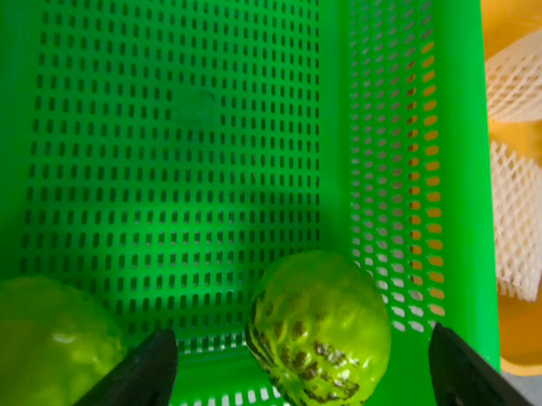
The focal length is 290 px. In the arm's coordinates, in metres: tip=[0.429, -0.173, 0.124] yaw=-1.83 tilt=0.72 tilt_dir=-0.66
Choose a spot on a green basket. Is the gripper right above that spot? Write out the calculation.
Green basket: at (196, 96)
Going straight down, the gripper lands at: (282, 314)
Error right in the image: about -0.045 m
Error up in the image: about 0.114 m
Image right, in the arm's axes = (cos(yaw), sin(yaw)) = (cos(-1.83), sin(-1.83)) = (-0.256, -0.967)
Image up, in the arm's axes = (-sin(yaw), cos(yaw)) = (0.967, -0.256)
Move = error right * image right + error up * image up = -0.045 * (-0.256, -0.967) + 0.114 * (0.967, -0.256) = (0.122, 0.014) m
Goal = tip + move = (0.429, -0.173) + (0.122, 0.014) = (0.551, -0.159) m
Length of the move = sqrt(0.122^2 + 0.014^2) = 0.123 m
Lined up (within 0.02 m)? 0.123 >= 0.02, so no
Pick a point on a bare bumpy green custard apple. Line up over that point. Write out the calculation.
Bare bumpy green custard apple: at (318, 327)
Going straight down, the gripper lands at: (282, 314)
Error right in the image: about 0.013 m
Error up in the image: about -0.004 m
Image right, in the arm's axes = (cos(yaw), sin(yaw)) = (cos(-1.83), sin(-1.83)) = (-0.256, -0.967)
Image up, in the arm's axes = (-sin(yaw), cos(yaw)) = (0.967, -0.256)
Move = error right * image right + error up * image up = 0.013 * (-0.256, -0.967) + (-0.004) * (0.967, -0.256) = (-0.007, -0.012) m
Goal = tip + move = (0.429, -0.173) + (-0.007, -0.012) = (0.422, -0.185) m
Length of the move = sqrt((-0.007)^2 + (-0.012)^2) = 0.014 m
Lined up to begin with (within 0.02 m)? 0.014 < 0.02, so yes
